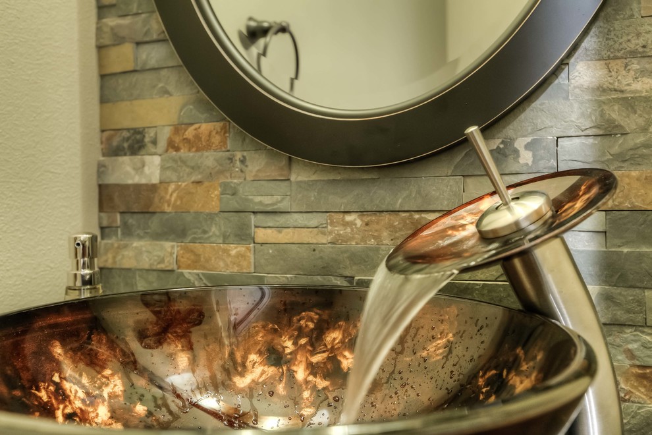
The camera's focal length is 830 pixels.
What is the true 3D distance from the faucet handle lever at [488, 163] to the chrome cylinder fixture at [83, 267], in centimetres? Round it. ~39 cm
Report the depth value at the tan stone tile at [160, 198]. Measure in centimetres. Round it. ~91 cm
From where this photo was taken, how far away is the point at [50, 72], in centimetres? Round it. ~88 cm
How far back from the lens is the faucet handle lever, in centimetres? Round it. ~63 cm
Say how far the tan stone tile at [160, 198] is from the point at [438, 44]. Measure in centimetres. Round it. ~35 cm
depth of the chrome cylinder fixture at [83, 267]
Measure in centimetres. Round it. ~79 cm
